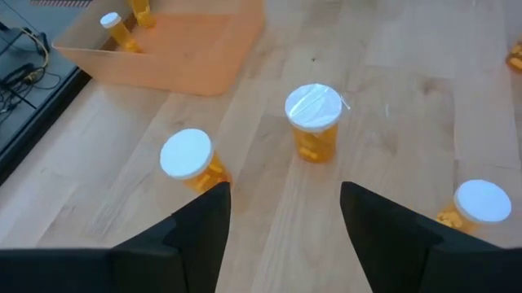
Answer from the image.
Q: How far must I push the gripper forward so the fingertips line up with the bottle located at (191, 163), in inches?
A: 3.7 inches
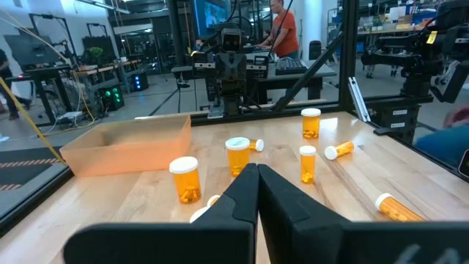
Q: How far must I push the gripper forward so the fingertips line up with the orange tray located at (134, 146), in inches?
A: 13.6 inches
